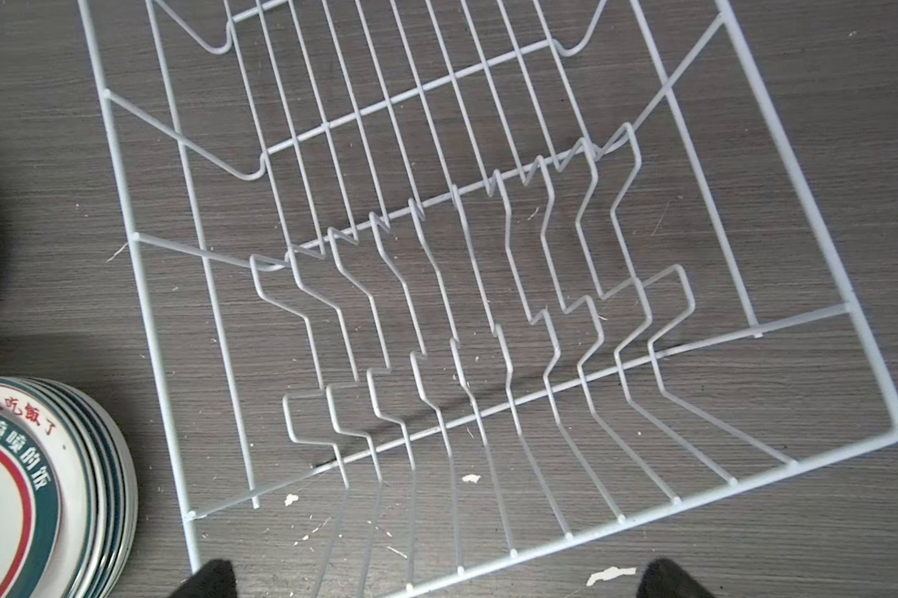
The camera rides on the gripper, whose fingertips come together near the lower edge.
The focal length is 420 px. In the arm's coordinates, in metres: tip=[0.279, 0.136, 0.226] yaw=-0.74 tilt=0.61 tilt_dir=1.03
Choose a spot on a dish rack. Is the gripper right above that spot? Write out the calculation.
Dish rack: pixel (546, 293)
Going straight down, the gripper lands at: (488, 457)
Offset right in the image ~ 0.043 m
Offset up in the image ~ 0.111 m
Image right, in the arm's axes = (cos(yaw), sin(yaw)) = (cos(-0.74), sin(-0.74)) = (0.738, -0.674)
Image up, in the arm's axes = (-sin(yaw), cos(yaw)) = (0.674, 0.738)
Move = offset right * image right + offset up * image up = 0.043 * (0.738, -0.674) + 0.111 * (0.674, 0.738) = (0.107, 0.053) m
Target = tip + move = (0.279, 0.136) + (0.107, 0.053) = (0.386, 0.189) m
Length of the move = sqrt(0.107**2 + 0.053**2) = 0.119 m
Lined up (within 0.02 m)? 0.119 >= 0.02, so no
